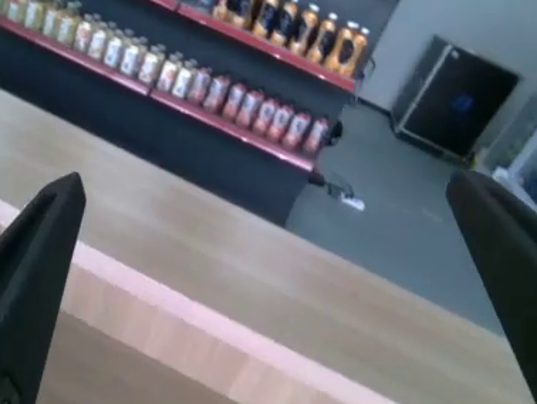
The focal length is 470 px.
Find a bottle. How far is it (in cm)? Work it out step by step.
Position in the image: (321, 47)
Endpoints: (314, 62), (336, 16)
Apparent size = sqrt((336 - 314)^2 + (62 - 16)^2) = 51 px
Physical size ≈ 19.4 cm
Distance from the camera = focal length * physical size / apparent size = 470 * 19.4 / 51 = 178.8 cm
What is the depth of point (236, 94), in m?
1.978
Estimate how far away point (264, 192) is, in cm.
219.2
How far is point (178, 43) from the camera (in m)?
2.179
